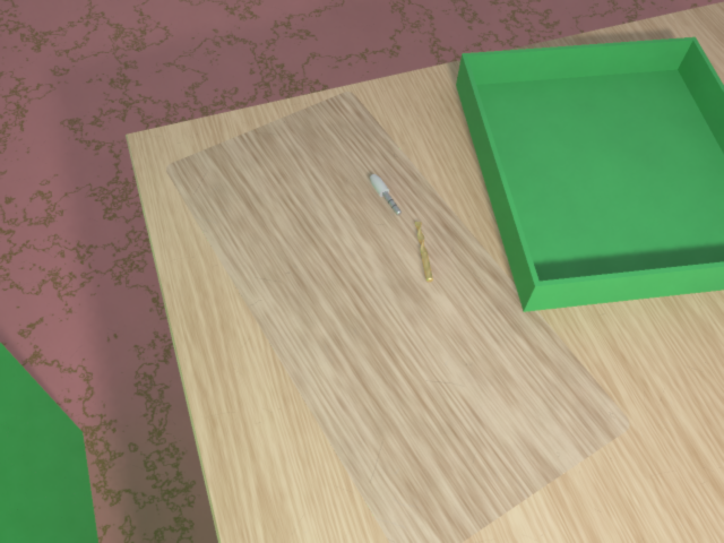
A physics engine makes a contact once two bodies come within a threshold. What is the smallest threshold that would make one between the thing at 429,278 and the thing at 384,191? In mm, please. 16 millimetres
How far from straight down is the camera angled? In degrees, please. 32°
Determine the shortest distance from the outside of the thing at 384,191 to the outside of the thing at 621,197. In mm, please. 93 millimetres
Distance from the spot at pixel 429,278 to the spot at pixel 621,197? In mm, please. 228 millimetres
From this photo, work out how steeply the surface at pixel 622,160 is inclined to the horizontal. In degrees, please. 0°
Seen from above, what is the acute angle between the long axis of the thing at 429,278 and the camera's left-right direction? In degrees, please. 83°
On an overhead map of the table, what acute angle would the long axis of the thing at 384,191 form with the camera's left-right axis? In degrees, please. 61°
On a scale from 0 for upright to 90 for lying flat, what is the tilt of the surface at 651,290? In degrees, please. 0°
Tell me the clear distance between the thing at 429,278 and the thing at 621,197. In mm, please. 76 millimetres
